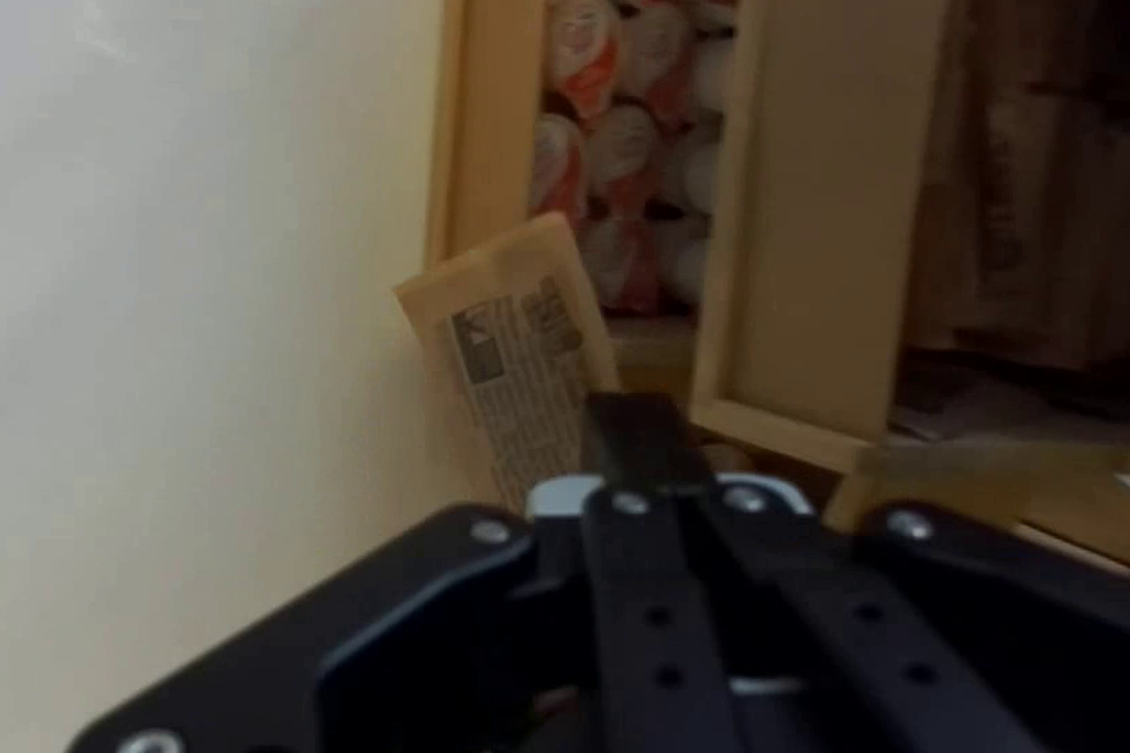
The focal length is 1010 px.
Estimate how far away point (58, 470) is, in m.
0.303
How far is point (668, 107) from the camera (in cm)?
37.4
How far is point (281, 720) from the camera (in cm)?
9.0
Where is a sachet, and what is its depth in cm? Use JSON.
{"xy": [507, 329], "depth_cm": 18.5}
